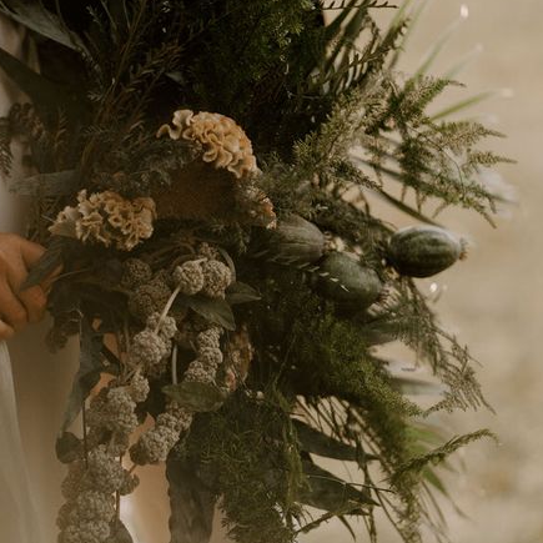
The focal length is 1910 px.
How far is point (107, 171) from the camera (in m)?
1.446
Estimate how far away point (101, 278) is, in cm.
146.2
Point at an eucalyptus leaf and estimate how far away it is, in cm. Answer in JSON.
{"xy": [189, 524], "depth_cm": 147.6}
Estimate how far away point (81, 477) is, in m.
1.427
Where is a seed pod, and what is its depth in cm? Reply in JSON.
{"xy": [423, 250], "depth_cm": 157.7}
